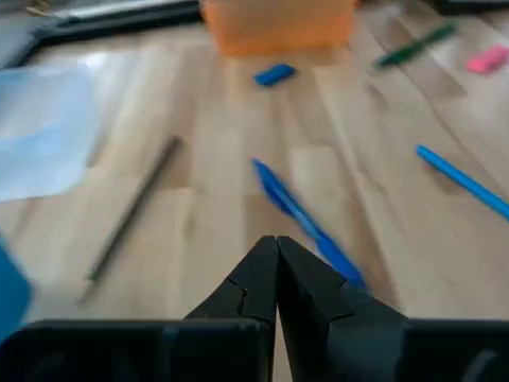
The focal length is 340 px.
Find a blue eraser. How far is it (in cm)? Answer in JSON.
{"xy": [276, 74], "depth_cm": 38.8}
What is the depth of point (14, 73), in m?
0.35
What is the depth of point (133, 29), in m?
0.56
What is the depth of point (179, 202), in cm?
27.7
